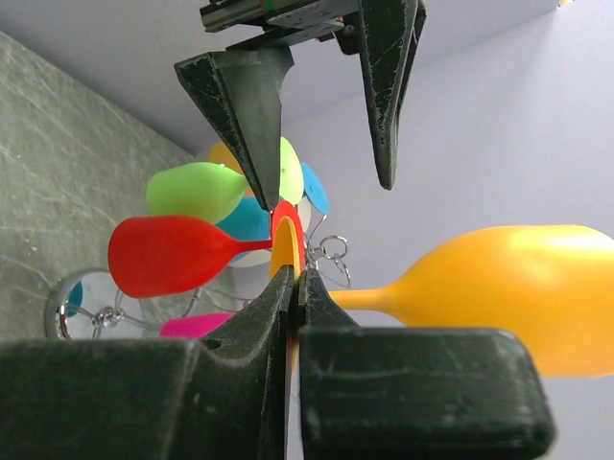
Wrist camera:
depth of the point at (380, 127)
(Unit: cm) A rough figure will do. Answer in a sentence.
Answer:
The point at (380, 127) sits 16 centimetres from the camera.
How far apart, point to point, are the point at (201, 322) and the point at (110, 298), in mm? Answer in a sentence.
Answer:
Measured point to point, the point at (201, 322) and the point at (110, 298) are 241 millimetres apart.
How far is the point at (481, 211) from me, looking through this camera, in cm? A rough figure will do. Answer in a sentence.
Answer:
The depth of the point at (481, 211) is 76 centimetres.
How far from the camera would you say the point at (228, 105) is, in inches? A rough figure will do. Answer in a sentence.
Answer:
From where the picture was taken, the point at (228, 105) is about 7 inches away.
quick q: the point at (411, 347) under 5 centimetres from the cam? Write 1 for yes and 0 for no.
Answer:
1
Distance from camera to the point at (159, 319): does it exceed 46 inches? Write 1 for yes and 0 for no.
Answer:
0
